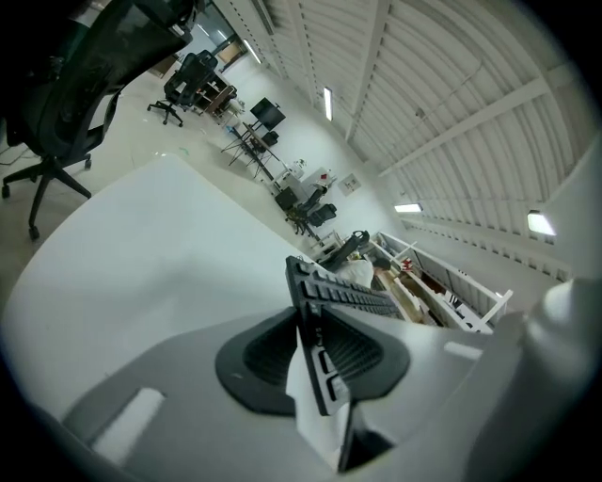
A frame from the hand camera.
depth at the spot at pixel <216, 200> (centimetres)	32.0
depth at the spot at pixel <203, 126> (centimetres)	222.1
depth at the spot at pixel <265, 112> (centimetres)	350.7
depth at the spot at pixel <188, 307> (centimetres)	14.8
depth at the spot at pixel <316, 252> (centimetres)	353.9
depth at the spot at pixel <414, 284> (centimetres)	170.8
